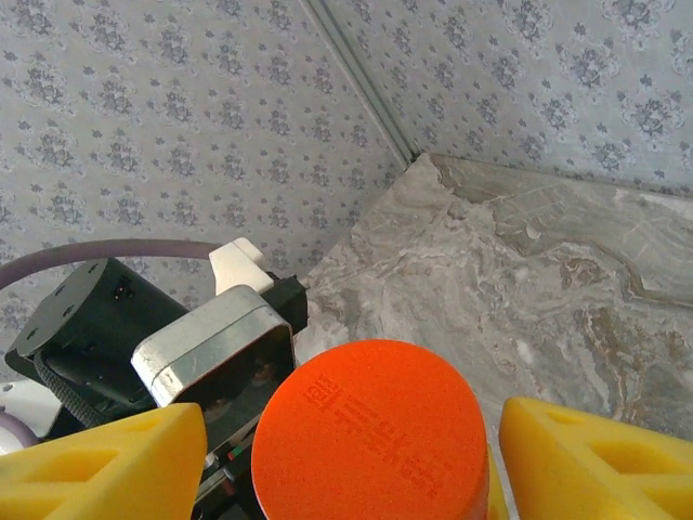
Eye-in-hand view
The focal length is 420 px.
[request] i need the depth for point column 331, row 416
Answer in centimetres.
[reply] 9.2 cm
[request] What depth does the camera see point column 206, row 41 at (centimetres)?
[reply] 66.5 cm
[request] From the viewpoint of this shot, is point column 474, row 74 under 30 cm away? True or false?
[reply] False
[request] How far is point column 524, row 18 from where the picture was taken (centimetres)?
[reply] 47.9 cm
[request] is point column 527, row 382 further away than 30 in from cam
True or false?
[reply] False
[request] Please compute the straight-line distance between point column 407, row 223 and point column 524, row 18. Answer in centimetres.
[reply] 35.2 cm
